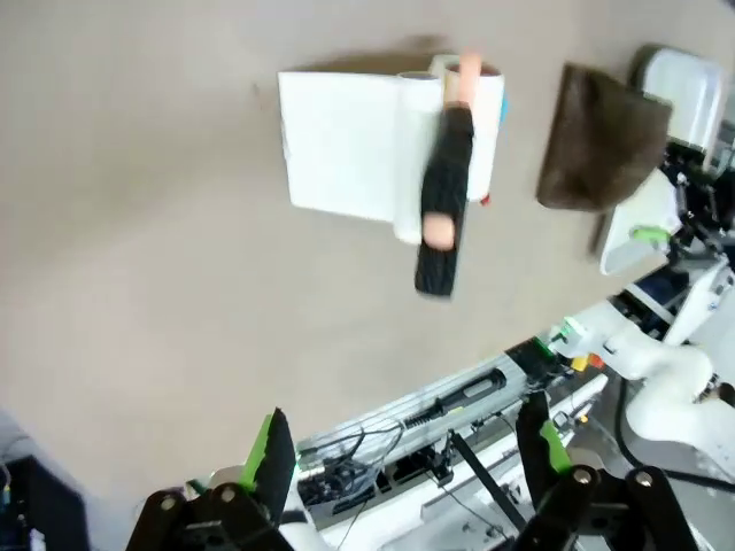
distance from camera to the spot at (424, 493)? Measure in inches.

approximately 38.6 in

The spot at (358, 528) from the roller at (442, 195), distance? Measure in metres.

approximately 0.988 m

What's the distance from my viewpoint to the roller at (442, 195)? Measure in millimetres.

approximately 186 mm

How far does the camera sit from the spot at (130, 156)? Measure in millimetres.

approximately 239 mm

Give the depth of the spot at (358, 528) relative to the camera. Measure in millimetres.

approximately 921 mm

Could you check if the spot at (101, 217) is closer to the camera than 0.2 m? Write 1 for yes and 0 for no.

0

